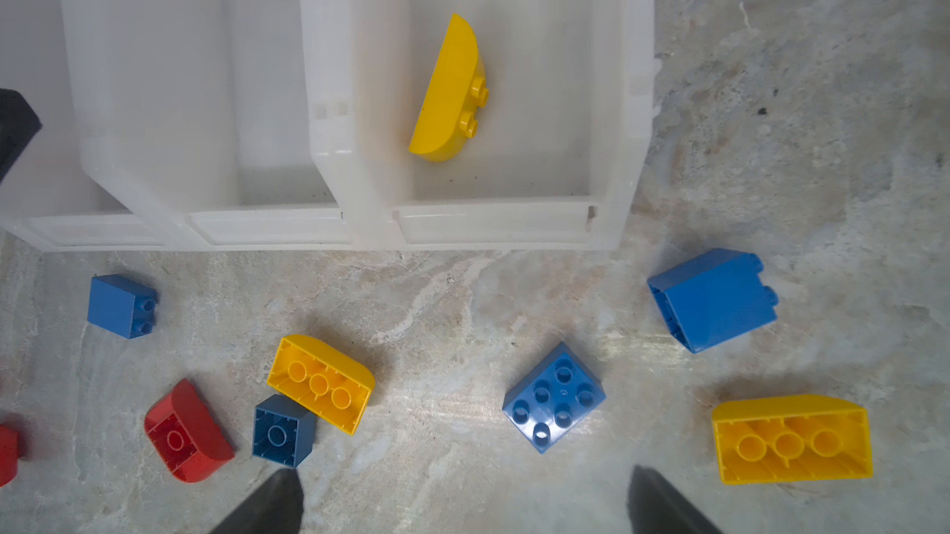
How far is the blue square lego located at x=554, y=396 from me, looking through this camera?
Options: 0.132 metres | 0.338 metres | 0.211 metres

0.211 metres

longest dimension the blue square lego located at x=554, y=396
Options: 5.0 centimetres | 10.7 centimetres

5.0 centimetres

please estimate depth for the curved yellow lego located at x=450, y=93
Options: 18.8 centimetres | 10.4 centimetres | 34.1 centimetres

18.8 centimetres

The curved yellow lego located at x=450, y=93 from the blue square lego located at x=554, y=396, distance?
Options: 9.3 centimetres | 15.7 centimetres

15.7 centimetres

